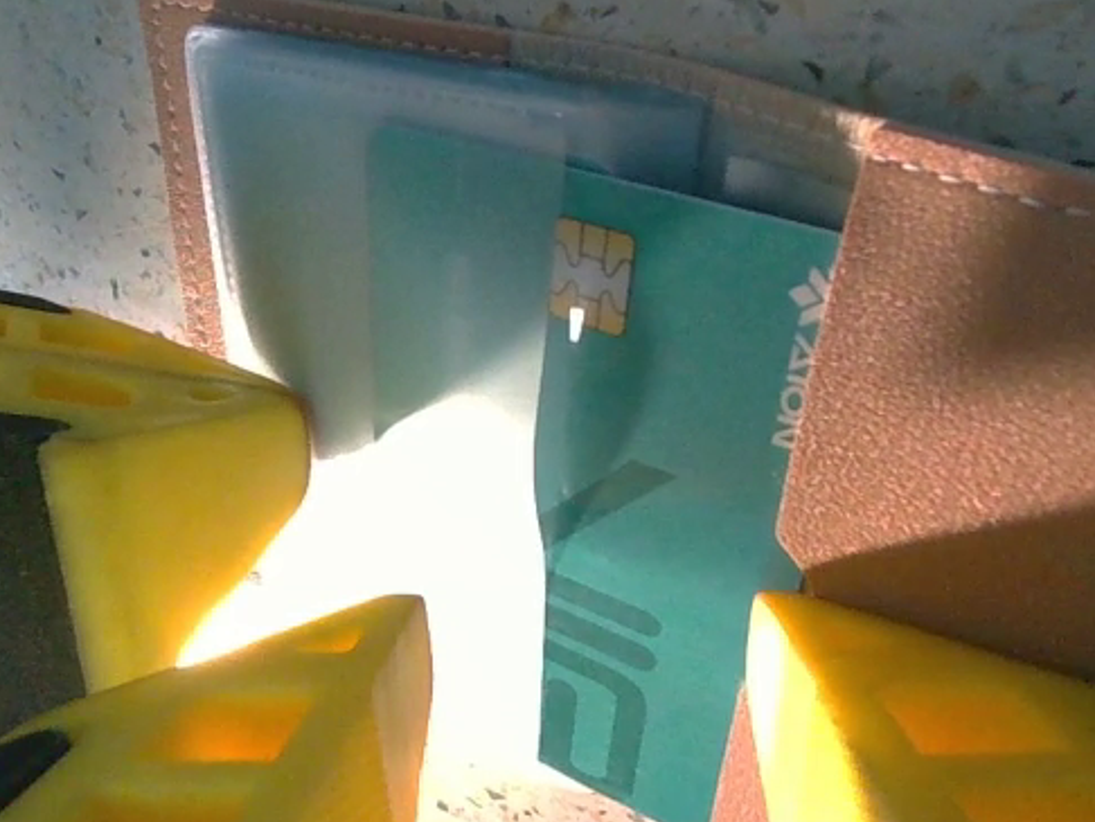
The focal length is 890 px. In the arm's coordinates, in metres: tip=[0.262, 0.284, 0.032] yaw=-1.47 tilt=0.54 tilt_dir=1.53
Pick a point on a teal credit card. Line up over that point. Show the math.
Teal credit card: pixel (686, 307)
Going straight down, the gripper lands at: (625, 593)
Error right in the image ≈ 0.007 m
Error up in the image ≈ 0.037 m
Image right, in the arm's axes = (cos(yaw), sin(yaw)) = (cos(-1.47), sin(-1.47)) = (0.101, -0.995)
Image up, in the arm's axes = (-sin(yaw), cos(yaw)) = (0.995, 0.101)
Move = error right × image right + error up × image up = 0.007 × (0.101, -0.995) + 0.037 × (0.995, 0.101) = (0.038, -0.003) m
New position = tip + move = (0.262, 0.284) + (0.038, -0.003) = (0.300, 0.281) m
Distance to move = √(0.038² + (-0.003)²) = 0.038 m
Lined up before the move (within 0.02 m)? 0.038 ≥ 0.02, so no
